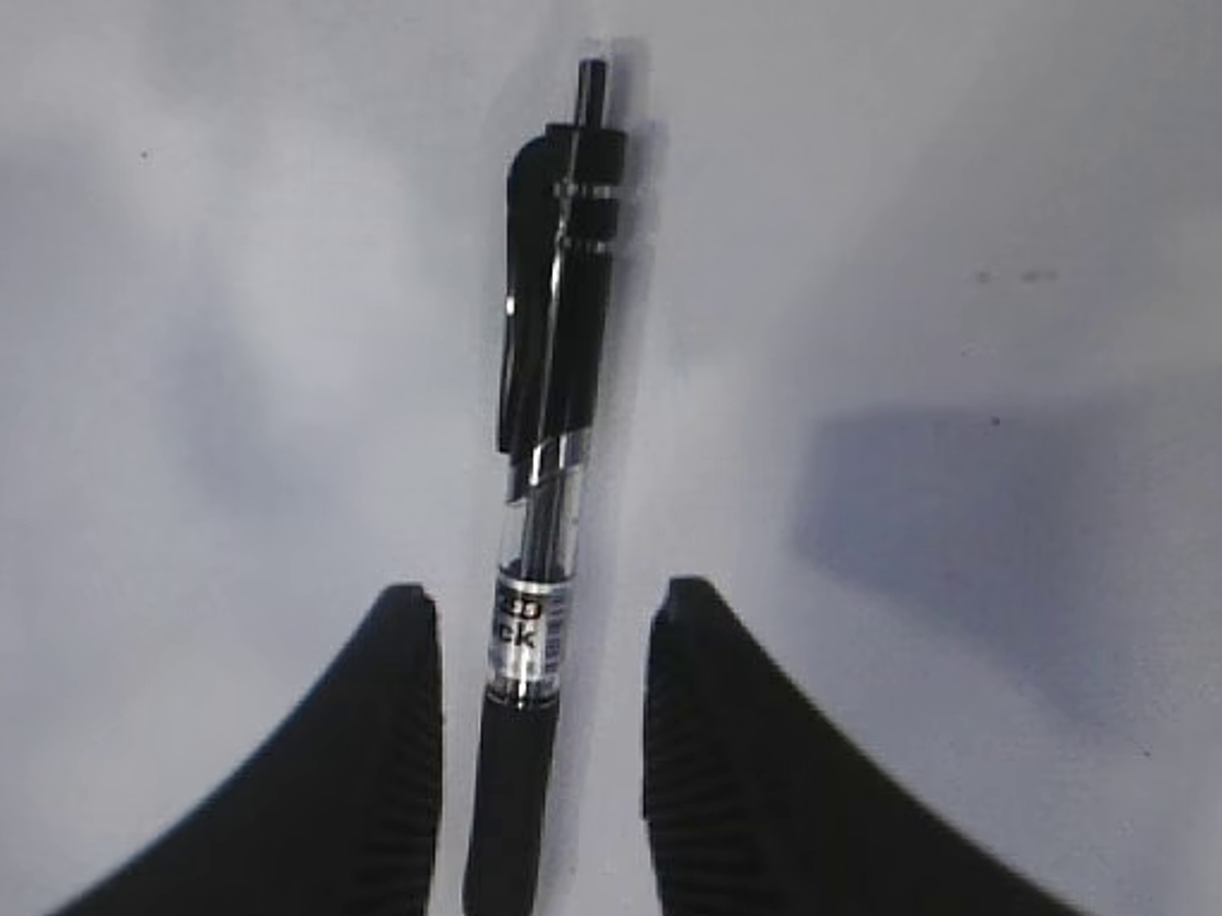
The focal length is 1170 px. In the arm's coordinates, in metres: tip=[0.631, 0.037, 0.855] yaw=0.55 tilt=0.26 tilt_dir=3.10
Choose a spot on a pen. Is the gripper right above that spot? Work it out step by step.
Pen: pixel (565, 175)
Going straight down, the gripper lands at: (604, 445)
Gap right in the picture ≈ -0.006 m
Gap up in the picture ≈ 0.039 m
Picture right, in the arm's axes = (cos(yaw), sin(yaw)) = (cos(0.55), sin(0.55)) = (0.853, 0.523)
Picture up, in the arm's axes = (-sin(yaw), cos(yaw)) = (-0.523, 0.853)
Move = gap right · picture right + gap up · picture up = -0.006 · (0.853, 0.523) + 0.039 · (-0.523, 0.853) = (-0.026, 0.030) m
Target = tip + move = (0.631, 0.037) + (-0.026, 0.030) = (0.605, 0.067) m
Distance to move = √((-0.026)² + 0.030²) = 0.040 m
Lined up (within 0.02 m)? 0.040 ≥ 0.02, so no
